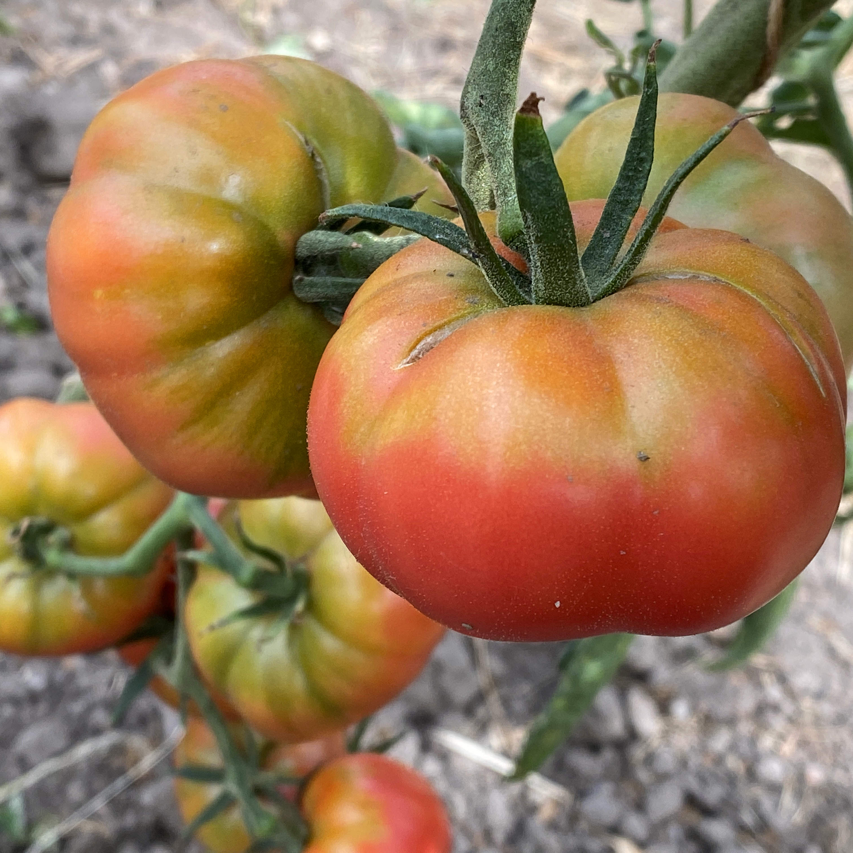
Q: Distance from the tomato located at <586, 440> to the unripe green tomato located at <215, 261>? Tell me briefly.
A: Around 9.6 centimetres.
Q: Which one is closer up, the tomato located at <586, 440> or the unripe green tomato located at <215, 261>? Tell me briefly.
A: The tomato.
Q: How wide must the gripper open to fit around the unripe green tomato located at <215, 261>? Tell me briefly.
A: 9.1 centimetres, roughly.
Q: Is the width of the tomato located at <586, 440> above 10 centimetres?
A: No
